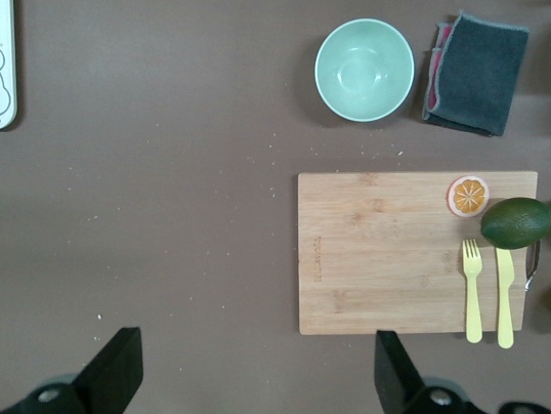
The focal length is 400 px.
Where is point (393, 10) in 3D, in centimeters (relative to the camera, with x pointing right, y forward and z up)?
(15.5, 50.3, 25.6)

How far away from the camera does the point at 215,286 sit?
59.0 centimetres

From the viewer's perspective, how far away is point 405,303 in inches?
22.43

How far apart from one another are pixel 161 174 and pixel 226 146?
101mm

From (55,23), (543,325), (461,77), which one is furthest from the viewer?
(543,325)

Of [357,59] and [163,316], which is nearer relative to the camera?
[357,59]

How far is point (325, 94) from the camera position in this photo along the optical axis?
0.490 metres

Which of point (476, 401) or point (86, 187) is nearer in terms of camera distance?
point (86, 187)

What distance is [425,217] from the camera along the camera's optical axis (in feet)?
1.776

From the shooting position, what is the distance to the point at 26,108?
547 mm

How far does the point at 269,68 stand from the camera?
0.524 m

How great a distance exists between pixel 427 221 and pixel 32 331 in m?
0.607

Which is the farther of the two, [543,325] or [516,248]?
[543,325]

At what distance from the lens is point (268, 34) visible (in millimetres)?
515

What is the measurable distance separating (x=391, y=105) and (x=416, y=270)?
23.6 centimetres

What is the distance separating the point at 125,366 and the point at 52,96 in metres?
0.519

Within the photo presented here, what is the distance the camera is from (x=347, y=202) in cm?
54.1

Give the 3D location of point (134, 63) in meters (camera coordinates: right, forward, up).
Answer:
(-0.189, 0.530, 0.193)

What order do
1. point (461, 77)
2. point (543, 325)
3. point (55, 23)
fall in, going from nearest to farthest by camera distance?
point (461, 77) < point (55, 23) < point (543, 325)

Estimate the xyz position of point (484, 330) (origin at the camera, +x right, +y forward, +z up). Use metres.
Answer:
(0.308, 0.573, -0.181)

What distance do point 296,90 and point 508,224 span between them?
32.3cm

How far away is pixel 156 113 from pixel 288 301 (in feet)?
1.074

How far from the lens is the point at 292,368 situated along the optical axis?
612 millimetres
